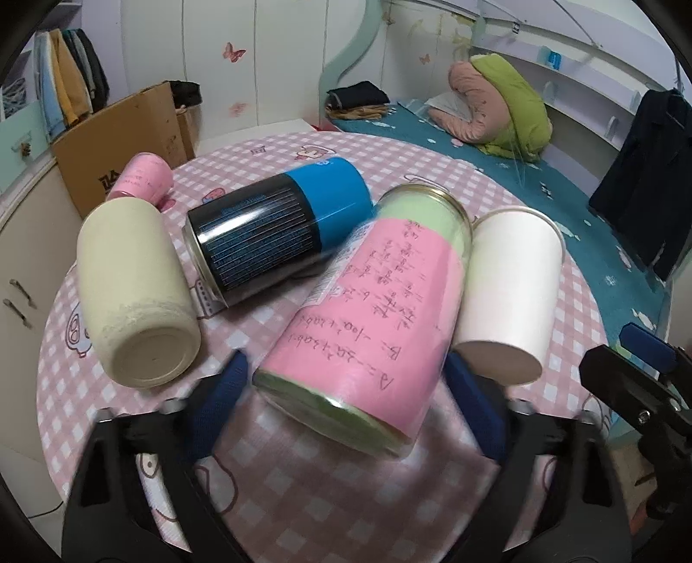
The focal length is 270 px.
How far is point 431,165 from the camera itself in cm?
31.1

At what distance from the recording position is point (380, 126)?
119.5 centimetres

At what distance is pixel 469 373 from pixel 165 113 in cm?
112.4

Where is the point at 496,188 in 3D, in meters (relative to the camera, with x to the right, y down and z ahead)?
(0.193, -0.117, 0.289)

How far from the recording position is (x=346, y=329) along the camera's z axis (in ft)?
0.27

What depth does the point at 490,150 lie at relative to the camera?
1.11m

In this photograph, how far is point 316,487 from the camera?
9.7 centimetres

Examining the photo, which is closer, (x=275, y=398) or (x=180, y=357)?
(x=275, y=398)

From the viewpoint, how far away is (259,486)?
0.309ft

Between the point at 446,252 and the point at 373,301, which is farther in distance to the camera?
the point at 446,252

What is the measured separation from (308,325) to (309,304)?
0.040ft

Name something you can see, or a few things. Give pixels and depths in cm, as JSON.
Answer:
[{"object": "paper cup", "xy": [506, 295], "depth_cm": 10.8}, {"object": "pink-and-green jar", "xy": [367, 321], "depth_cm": 8.6}]

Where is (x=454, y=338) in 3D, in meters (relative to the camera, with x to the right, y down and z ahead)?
(0.051, 0.028, 0.116)

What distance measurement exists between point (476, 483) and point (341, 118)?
1.50 m

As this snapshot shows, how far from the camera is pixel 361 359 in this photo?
0.08 metres

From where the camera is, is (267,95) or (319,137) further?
(267,95)

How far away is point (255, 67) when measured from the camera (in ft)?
3.47

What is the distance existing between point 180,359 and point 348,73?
172.2 cm
